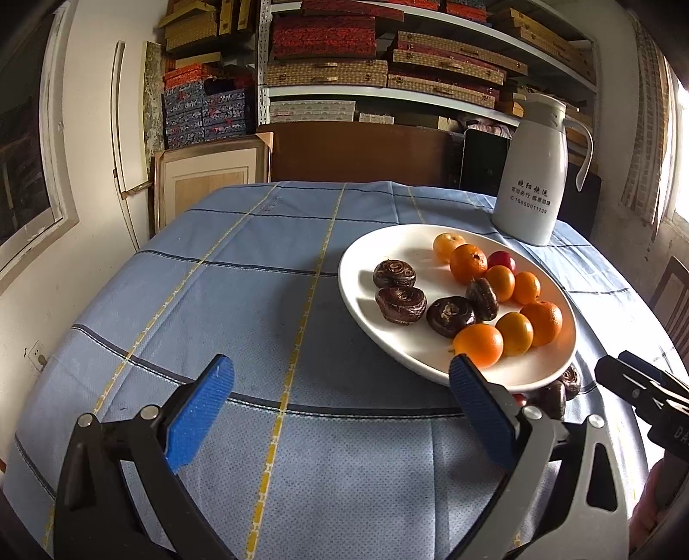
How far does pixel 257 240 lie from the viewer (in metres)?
0.361

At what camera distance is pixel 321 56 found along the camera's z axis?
0.814m

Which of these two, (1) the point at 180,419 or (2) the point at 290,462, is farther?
(2) the point at 290,462

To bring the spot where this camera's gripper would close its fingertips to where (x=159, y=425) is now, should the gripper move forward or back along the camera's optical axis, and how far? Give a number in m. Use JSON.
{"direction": "back", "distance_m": 0.072}

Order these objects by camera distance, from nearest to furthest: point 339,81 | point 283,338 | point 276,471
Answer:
point 276,471, point 283,338, point 339,81

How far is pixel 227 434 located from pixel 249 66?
5.402 feet

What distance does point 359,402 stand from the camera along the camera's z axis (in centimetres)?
17.3

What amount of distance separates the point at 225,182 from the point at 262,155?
0.216 m

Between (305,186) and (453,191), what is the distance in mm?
381

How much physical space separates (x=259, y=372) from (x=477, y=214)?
1.711 ft

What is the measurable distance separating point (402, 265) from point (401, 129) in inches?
40.61

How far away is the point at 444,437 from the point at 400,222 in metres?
0.360

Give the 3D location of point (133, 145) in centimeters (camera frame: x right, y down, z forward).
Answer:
(-102.0, -67.9, 86.8)

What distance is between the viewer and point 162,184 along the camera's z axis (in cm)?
104.9

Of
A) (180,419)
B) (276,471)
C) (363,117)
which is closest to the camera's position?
(180,419)

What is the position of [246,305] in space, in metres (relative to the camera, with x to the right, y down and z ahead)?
(-0.095, 0.021, 0.253)

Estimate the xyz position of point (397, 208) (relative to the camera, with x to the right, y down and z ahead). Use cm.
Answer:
(11.0, -14.6, 49.3)

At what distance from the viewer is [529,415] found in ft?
0.201

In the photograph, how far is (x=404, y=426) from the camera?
15.7 cm

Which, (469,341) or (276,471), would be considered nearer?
(276,471)

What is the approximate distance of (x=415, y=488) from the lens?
120 millimetres

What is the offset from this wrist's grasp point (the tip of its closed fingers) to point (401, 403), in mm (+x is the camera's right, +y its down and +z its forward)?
(44, 51, 41)

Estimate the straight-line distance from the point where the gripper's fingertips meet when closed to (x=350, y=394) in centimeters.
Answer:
6.6

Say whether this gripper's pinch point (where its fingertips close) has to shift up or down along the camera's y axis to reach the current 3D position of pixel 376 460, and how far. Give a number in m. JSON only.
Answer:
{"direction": "down", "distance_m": 0.075}

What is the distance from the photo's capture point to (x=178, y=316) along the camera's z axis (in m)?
0.229

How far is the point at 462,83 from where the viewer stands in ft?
2.930
